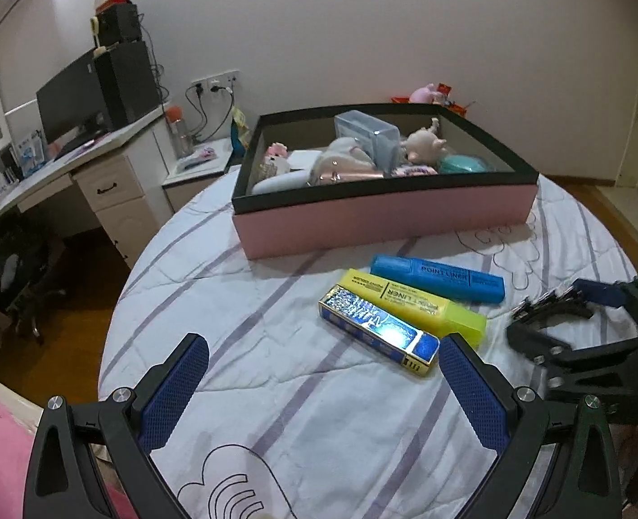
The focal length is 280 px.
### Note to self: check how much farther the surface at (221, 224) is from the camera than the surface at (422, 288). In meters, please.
0.082m, approximately.

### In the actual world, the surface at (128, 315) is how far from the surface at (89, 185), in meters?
It comes to 1.011m.

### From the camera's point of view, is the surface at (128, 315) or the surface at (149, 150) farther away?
The surface at (149, 150) is farther.

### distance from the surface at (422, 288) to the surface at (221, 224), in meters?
About 0.196m apart.

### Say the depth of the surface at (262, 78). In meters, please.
Somewhere near 1.088m.

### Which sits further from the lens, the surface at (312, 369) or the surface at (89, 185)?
The surface at (89, 185) is the more distant one.

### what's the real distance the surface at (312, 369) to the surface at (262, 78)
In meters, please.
About 1.333m, straight-line.

